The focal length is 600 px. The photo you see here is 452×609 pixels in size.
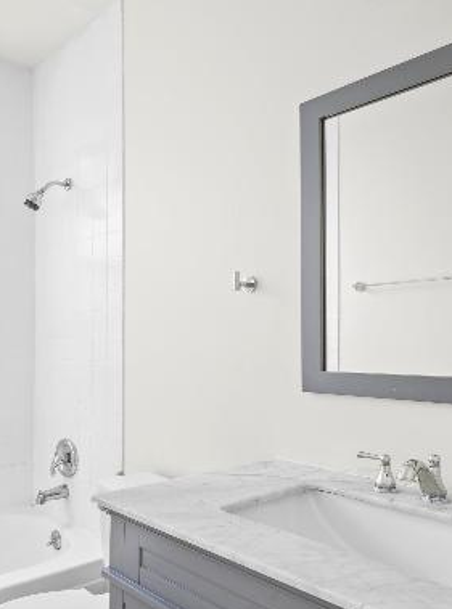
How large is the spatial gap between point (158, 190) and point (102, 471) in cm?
113

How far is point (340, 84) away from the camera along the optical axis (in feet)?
5.32

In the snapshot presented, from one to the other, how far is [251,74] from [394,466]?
3.89ft

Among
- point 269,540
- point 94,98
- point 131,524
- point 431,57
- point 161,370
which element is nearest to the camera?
point 269,540

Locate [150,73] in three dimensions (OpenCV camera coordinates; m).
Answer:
(-0.28, -0.82, 2.24)

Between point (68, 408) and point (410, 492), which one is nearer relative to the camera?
point (410, 492)

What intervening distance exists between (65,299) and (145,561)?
5.61ft

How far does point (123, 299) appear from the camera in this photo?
2305 millimetres

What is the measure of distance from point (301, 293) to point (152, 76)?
1084 mm

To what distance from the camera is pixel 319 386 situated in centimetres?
159

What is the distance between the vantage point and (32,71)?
2.99 meters

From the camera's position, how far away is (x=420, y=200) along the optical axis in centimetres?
144

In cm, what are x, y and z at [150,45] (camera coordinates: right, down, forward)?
(-28, -92, 225)

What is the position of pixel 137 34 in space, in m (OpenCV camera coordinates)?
(-0.33, -0.99, 2.31)

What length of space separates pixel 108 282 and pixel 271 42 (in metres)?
1.06

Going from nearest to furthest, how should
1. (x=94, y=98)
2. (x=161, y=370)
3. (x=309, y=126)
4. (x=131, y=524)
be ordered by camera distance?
(x=131, y=524), (x=309, y=126), (x=161, y=370), (x=94, y=98)

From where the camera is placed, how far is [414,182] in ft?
4.76

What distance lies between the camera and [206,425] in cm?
192

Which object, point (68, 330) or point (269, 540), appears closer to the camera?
point (269, 540)

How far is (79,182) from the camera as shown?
2604 millimetres

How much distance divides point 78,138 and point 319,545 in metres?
2.14

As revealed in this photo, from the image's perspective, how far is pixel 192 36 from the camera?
208 cm
